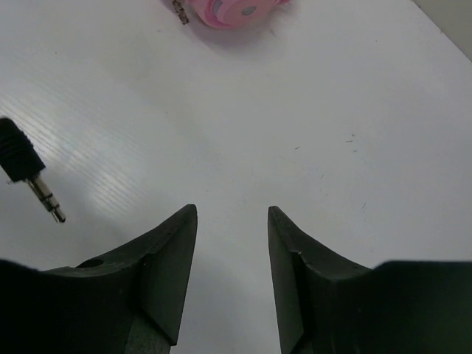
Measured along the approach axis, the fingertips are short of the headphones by 23 centimetres.
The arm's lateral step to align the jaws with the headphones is 2 centimetres left.
